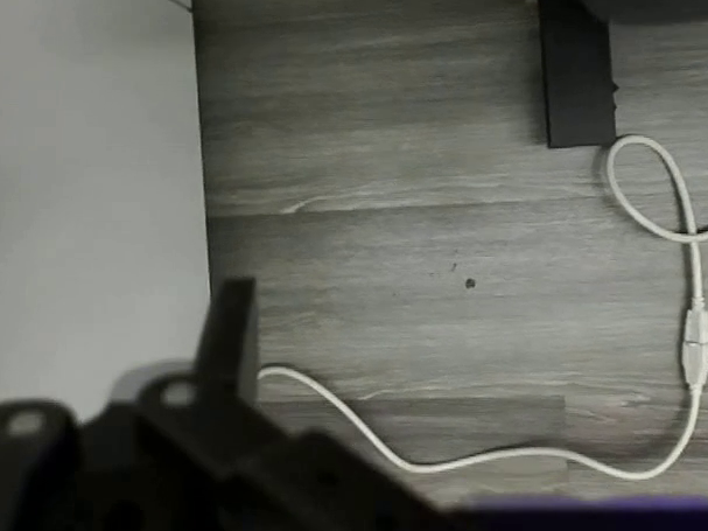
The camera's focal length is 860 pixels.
[INFO] the spot at pixel [78, 240] depth value: 62.0 centimetres
[INFO] camera range to the spot at pixel [50, 119]: 57.9 centimetres
[INFO] camera depth of the spot at pixel [329, 249]: 103.6 centimetres
[INFO] the spot at pixel [464, 421] depth estimate: 105.5 centimetres
[INFO] spatial distance the spot at pixel [329, 249] to the spot at pixel [464, 421]: 26.6 centimetres
